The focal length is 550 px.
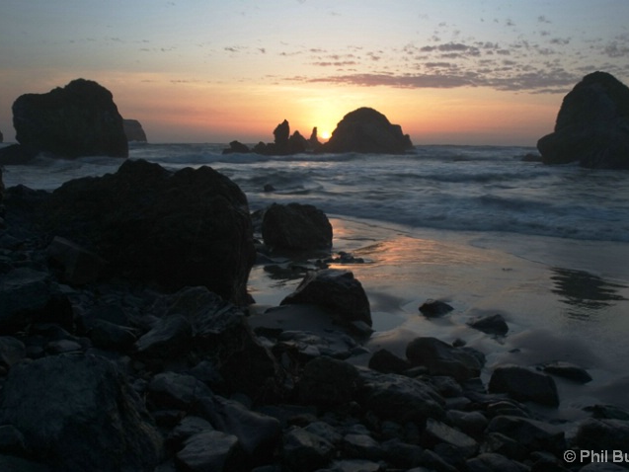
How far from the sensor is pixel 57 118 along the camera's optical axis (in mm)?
46209

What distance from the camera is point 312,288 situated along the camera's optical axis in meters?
4.98

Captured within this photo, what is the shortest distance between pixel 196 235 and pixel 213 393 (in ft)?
7.53

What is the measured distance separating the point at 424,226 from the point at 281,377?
921 cm

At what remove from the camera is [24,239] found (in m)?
5.80

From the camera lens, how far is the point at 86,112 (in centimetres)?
4794

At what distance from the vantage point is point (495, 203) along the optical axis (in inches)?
594

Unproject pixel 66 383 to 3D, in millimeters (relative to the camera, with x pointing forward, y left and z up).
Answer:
(2046, 910, -543)

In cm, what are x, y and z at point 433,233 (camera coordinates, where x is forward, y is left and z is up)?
(1091, -239, 5)

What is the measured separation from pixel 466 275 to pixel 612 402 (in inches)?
136

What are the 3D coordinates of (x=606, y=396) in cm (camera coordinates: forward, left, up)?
(357, -193, -106)

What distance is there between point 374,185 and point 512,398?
1886cm

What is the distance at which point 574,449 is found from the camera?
9.20 ft

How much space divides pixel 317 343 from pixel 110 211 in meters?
2.74

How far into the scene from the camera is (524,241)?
999 cm

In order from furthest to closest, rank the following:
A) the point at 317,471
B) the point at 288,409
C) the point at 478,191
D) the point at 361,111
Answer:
1. the point at 361,111
2. the point at 478,191
3. the point at 288,409
4. the point at 317,471

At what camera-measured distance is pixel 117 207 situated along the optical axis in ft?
18.3

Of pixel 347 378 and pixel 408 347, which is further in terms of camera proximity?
pixel 408 347

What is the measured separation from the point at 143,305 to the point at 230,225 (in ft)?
3.48

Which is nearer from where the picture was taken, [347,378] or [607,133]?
[347,378]

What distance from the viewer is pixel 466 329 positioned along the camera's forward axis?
485cm

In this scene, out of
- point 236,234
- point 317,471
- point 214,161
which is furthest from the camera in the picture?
point 214,161

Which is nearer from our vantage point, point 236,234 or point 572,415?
point 572,415
